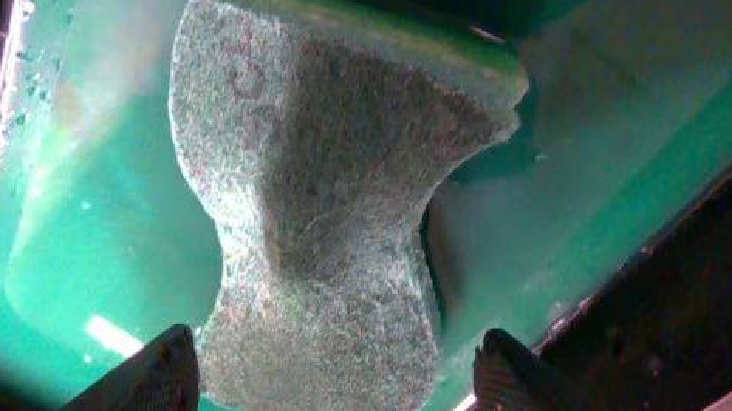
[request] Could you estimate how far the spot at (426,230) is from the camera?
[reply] 138 millimetres or so.
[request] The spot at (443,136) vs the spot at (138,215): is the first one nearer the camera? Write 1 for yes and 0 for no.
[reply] 1
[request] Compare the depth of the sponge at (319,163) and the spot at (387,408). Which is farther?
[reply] I think the spot at (387,408).
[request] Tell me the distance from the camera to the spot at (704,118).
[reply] Approximately 114 millimetres.
